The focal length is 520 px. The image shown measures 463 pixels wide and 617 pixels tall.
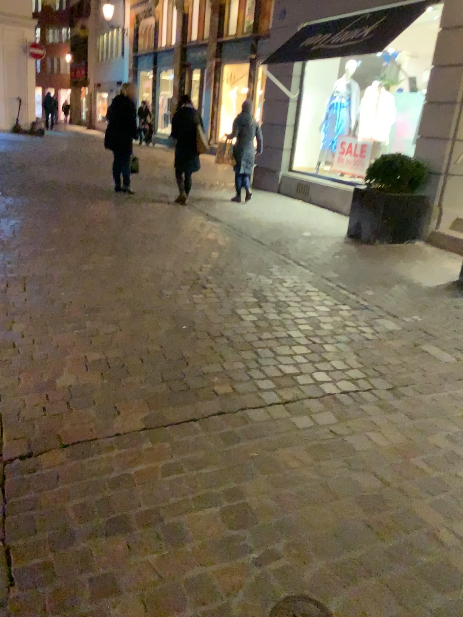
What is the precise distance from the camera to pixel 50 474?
1.90 metres

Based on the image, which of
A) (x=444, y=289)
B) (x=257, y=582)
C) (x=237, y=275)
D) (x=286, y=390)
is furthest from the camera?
(x=444, y=289)

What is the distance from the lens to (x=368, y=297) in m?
4.31

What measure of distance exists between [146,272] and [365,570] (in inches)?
118

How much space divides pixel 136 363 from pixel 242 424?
28.9 inches

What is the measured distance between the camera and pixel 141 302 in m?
3.57

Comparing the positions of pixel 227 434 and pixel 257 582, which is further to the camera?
pixel 227 434

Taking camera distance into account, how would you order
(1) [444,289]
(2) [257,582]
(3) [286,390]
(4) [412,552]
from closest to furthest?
(2) [257,582] < (4) [412,552] < (3) [286,390] < (1) [444,289]

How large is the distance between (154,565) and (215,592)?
0.20 m

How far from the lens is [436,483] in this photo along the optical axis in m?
2.03

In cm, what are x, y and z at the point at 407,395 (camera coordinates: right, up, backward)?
(91, -45, -271)

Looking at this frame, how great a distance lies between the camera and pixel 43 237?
490 centimetres

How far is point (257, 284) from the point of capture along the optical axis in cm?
421

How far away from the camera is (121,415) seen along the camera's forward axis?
228 cm

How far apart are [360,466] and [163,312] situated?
1.76m

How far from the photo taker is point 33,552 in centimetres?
158

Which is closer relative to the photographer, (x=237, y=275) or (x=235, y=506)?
(x=235, y=506)

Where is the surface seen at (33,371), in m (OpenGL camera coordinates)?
(-0.98, -0.31, -2.59)

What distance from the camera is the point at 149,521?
1721 millimetres

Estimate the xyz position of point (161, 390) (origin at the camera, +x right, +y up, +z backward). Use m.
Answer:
(-0.33, -0.39, -2.50)

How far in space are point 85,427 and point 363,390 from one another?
4.56 feet

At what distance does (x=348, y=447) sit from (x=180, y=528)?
829 millimetres

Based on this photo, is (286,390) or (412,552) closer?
(412,552)
